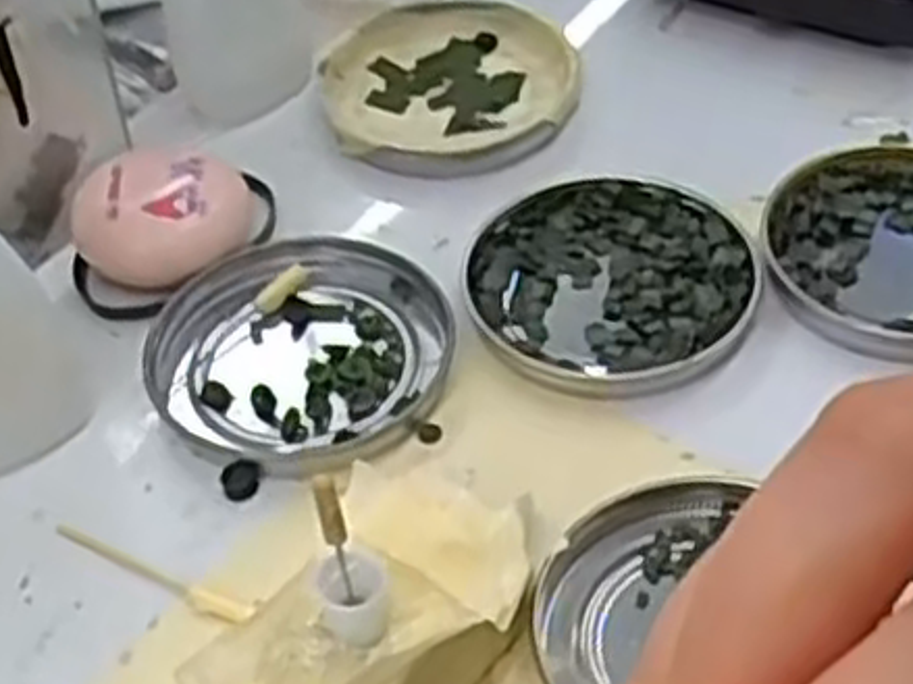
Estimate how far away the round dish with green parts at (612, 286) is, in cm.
39.0
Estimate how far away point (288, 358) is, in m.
0.374
